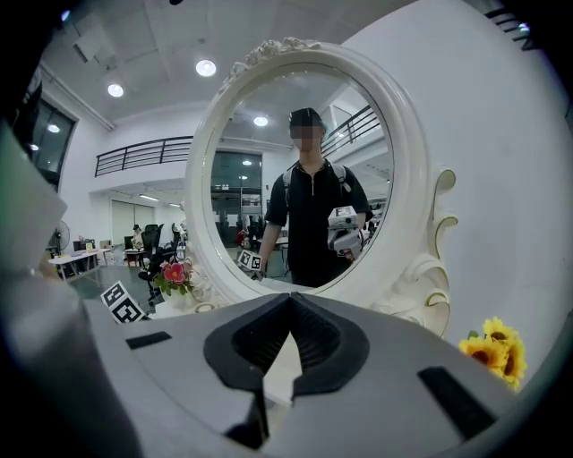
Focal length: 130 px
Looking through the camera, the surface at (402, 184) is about 0.150 metres away.
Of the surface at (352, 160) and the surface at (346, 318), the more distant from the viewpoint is the surface at (352, 160).
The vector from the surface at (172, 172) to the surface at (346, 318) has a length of 4.538 metres.
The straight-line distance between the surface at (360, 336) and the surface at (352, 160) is 3.691 metres.
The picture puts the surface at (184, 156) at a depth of 2.958 metres.
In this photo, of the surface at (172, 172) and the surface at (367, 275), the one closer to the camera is the surface at (367, 275).
